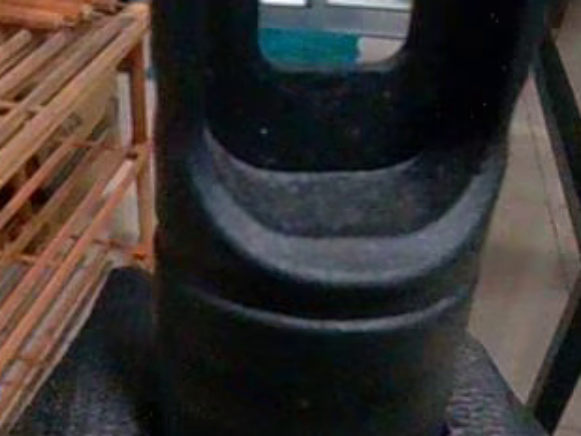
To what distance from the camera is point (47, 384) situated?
0.07 meters

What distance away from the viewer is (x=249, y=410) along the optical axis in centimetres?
5.6

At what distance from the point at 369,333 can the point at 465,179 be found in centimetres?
1.5

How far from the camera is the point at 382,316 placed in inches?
2.19

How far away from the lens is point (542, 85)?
82.3cm

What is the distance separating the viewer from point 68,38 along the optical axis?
90.6 centimetres

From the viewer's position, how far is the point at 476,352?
0.246ft

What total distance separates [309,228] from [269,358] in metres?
0.01

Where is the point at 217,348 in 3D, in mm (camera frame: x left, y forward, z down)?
(6, 55, 10)

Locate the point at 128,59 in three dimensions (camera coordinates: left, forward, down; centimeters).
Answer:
(21.4, 97.6, -20.9)

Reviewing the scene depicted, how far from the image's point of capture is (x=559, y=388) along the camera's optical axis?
2.213 feet

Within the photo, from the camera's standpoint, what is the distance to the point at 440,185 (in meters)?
0.06

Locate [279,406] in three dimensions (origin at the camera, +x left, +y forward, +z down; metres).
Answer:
(0.001, 0.055, 0.014)

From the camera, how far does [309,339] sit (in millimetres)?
54
